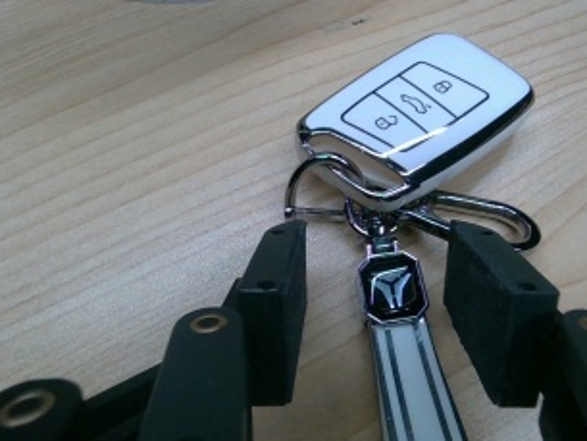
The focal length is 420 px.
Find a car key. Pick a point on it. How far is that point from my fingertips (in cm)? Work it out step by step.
Where the fingertips would meet: at (372, 259), depth ≈ 11.4 cm
Car key: at (416, 120), depth ≈ 11.2 cm
Ahead = object depth − fingertip depth = 11.2 − 11.4 = -0.2 cm
Right of the fingertips ≈ 1.2 cm
Down from the fingertips ≈ -3.7 cm
Straight-line distance = √(ahead² + right² + down²) = √((-0.2)² + 1.2² + (-3.7)²) = 3.9 cm
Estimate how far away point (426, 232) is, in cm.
11.8
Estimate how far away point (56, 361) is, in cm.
10.5
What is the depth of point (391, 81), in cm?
11.8
